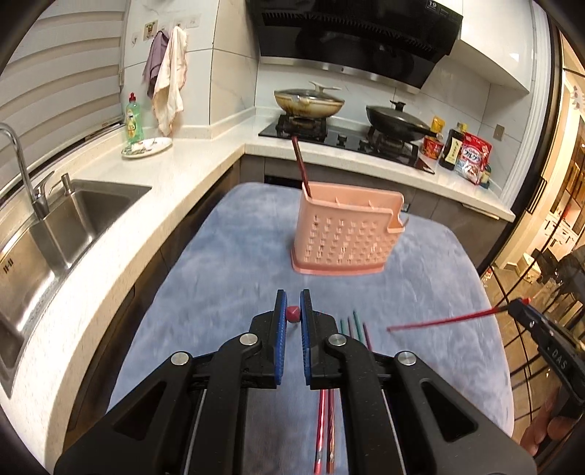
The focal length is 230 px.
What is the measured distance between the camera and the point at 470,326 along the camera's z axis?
32.8cm

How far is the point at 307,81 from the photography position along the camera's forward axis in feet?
3.416

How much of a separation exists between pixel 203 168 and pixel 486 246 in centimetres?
132.8

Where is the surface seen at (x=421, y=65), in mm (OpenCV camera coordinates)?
(642, -862, 744)

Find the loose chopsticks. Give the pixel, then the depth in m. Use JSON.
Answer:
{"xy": [358, 325], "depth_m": 0.324}

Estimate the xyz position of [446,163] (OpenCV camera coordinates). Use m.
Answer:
(0.807, -0.386, 0.938)

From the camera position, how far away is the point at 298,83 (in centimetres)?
105.6

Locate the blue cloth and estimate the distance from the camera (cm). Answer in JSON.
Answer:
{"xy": [227, 277], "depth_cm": 36.5}

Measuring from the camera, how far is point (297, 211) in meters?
0.545

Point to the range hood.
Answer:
(350, 33)

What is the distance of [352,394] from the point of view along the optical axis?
0.046 m

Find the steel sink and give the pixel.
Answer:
(73,219)

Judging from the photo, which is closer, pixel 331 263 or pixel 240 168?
pixel 331 263

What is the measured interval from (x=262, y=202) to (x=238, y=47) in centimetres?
76.6

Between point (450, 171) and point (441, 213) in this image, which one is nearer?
point (441, 213)

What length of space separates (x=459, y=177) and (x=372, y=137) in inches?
20.45

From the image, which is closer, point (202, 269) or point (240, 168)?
point (202, 269)

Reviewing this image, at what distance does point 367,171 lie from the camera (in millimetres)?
750

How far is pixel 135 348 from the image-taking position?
235 millimetres

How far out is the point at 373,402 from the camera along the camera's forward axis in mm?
42

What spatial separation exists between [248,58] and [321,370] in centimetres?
123.0
